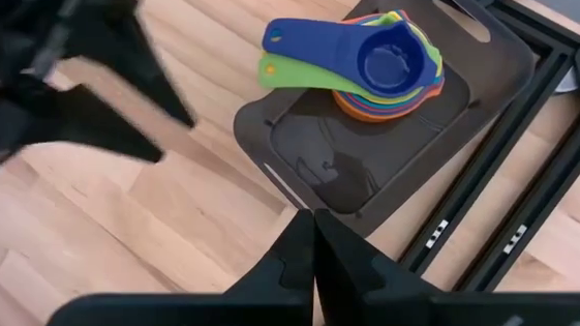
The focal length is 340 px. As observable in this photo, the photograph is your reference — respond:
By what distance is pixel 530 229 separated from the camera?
0.286 metres

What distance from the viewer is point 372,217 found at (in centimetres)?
32.2

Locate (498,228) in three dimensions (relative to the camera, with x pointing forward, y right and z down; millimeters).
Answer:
(306, 190, 59)

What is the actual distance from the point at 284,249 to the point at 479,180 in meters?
0.280

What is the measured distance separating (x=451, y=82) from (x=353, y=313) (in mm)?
308

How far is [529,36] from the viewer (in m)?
0.297

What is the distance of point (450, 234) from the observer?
29.8cm

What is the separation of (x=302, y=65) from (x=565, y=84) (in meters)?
0.227

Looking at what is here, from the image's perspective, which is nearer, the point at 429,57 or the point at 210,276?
the point at 429,57

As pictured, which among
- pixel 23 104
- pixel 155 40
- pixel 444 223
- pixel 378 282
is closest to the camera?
pixel 378 282

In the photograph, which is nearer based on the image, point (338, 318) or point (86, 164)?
point (338, 318)

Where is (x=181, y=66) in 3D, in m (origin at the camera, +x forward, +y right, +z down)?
(0.361, -0.118, -0.104)

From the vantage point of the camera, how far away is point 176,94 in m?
0.193

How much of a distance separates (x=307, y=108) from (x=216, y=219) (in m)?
0.148

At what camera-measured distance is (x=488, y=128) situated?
1.020 feet

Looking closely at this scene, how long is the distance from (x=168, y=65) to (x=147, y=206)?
0.508ft

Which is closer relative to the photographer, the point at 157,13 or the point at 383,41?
the point at 383,41

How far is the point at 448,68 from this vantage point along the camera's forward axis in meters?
0.320

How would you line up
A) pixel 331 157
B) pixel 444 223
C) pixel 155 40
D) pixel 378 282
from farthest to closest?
pixel 155 40 > pixel 331 157 > pixel 444 223 > pixel 378 282

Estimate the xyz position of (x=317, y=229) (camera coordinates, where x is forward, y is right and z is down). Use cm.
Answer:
(8.9, 0.7, 1.8)

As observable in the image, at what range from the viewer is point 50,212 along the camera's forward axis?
1.230 ft

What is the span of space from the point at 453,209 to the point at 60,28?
0.311 metres

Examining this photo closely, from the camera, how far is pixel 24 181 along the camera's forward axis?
15.05 inches
